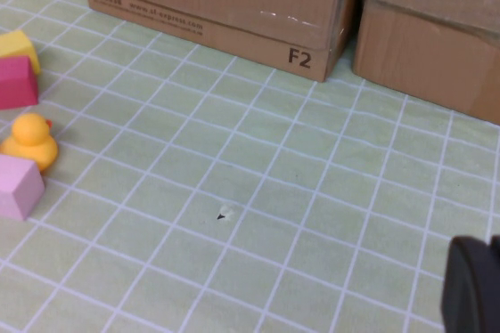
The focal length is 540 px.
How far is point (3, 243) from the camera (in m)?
0.413
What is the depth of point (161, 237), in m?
0.426
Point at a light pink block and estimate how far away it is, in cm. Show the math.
Pixel: (12, 183)
Edge pixels: (16, 157), (16, 219)
Span in pixels = 219 - 157 = 62 px
True span: about 4.9 cm
Depth = focal length * true span / span in pixels = 540 * 4.9 / 62 = 42.7 cm
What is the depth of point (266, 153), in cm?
49.9
